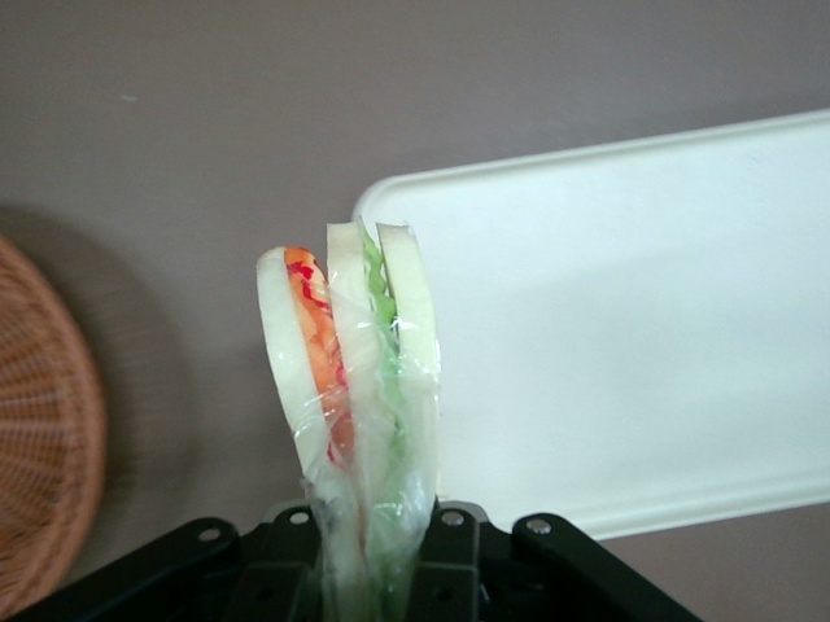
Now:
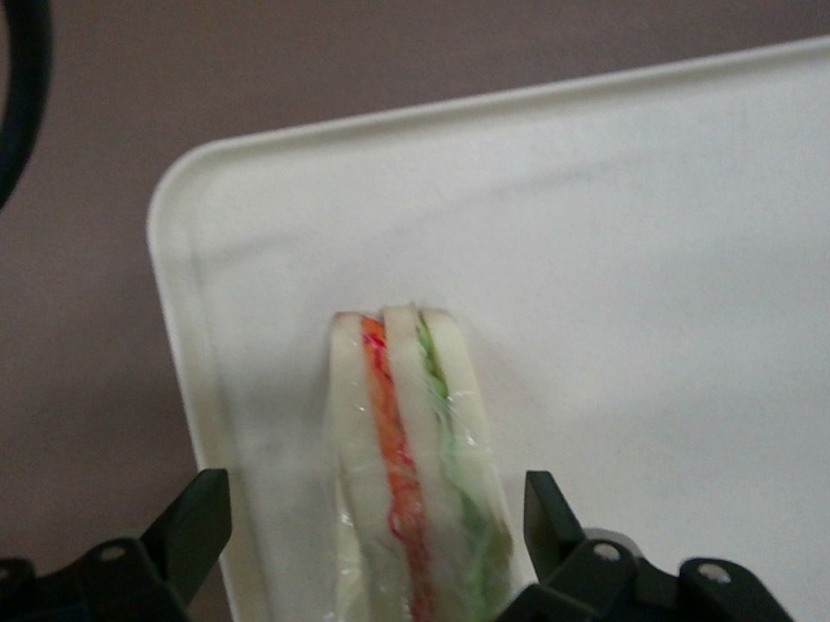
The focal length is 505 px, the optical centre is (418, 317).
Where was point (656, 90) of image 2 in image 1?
[640, 153]
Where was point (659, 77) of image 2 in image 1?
[642, 146]
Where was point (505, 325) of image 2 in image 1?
[556, 285]
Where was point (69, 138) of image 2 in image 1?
[308, 173]
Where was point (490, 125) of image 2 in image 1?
[548, 171]
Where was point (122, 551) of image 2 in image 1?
on the gripper
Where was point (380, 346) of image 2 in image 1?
moved
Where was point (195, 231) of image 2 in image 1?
hidden
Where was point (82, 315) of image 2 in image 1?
hidden
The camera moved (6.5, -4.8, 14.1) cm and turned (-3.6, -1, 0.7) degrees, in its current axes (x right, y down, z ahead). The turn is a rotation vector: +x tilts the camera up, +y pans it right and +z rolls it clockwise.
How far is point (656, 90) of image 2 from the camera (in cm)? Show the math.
Match in image 1: (640, 153)
Lens distortion: small
Without the rotation = (640, 153) rotated by (3.6, 1, -0.7) degrees = (654, 113)
Shift in y = 113 − 90 = 23 px
Pixels from centre = 113 − 317 = -204 px
Depth = (focal length × move down − pixels from centre × move ahead) ÷ shift = (505 × (-4.8) − (-204) × 14.1) ÷ 23 = (-2424 − (-2876.4)) ÷ 23 = 452.4 ÷ 23 = 19.7 cm
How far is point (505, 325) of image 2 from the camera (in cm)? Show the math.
Match in image 1: (556, 285)
Lens distortion: small
Without the rotation = (556, 285) rotated by (3.6, 1, -0.7) degrees = (566, 251)
Shift in y = 251 − 325 = -74 px
Pixels from centre = 251 − 317 = -66 px
Depth = (focal length × move down − pixels from centre × move ahead) ÷ shift = (505 × (-4.8) − (-66) × 14.1) ÷ (-74) = (-2424 − (-930.6)) ÷ (-74) = -1493.4 ÷ (-74) = 20.2 cm
